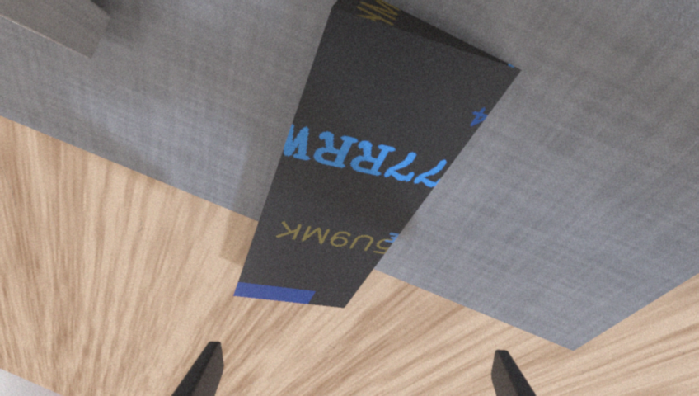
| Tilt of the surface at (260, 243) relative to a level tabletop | 19° |
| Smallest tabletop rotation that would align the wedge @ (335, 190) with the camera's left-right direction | 69° |
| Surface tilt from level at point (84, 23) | 90° |
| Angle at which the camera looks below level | 46° |
